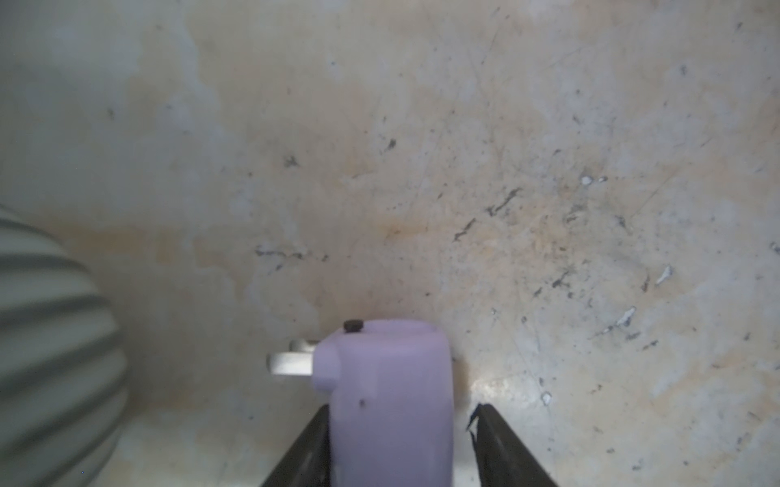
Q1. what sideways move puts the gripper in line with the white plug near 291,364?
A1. Left by 1.5 inches

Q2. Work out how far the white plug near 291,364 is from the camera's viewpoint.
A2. 3.7 inches

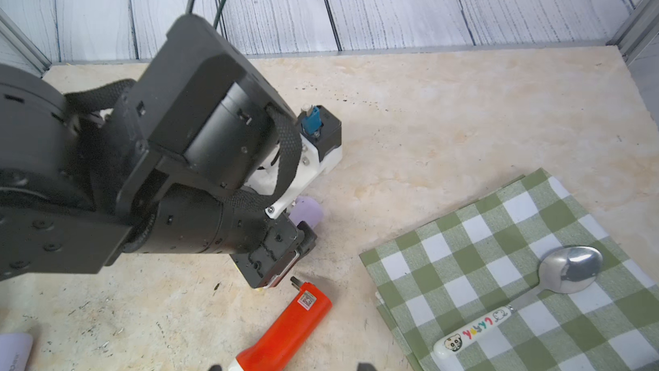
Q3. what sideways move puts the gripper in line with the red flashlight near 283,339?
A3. Left by 0.4 inches

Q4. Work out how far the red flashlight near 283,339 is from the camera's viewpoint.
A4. 10.3 inches

